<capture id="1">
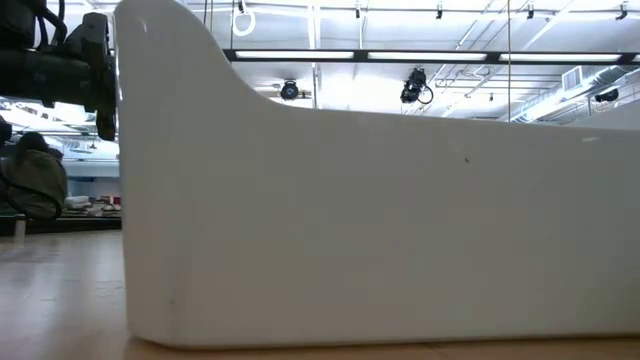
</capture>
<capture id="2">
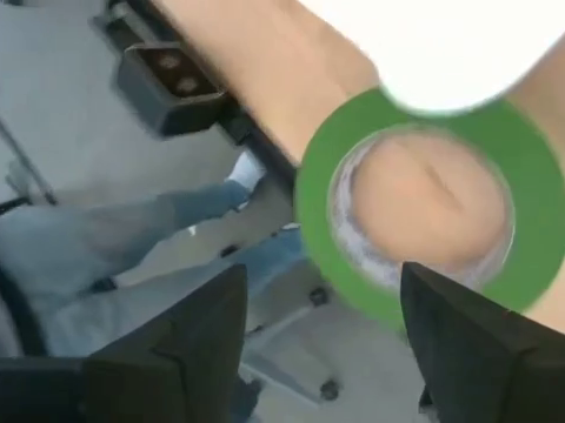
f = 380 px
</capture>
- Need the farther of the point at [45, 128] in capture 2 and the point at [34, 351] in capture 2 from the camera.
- the point at [45, 128] in capture 2
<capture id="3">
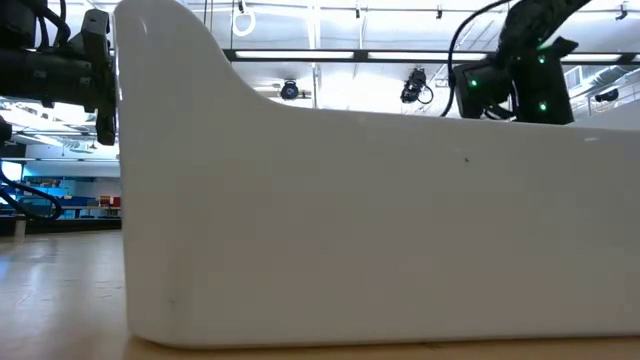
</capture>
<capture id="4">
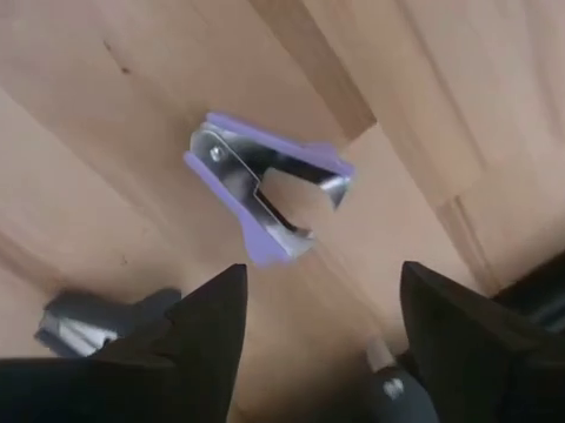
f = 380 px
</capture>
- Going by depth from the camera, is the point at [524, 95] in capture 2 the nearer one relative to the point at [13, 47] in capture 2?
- yes
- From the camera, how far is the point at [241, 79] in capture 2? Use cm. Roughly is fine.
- 22 cm
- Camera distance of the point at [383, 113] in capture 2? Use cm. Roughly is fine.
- 17 cm
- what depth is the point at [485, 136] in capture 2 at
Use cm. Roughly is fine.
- 15 cm
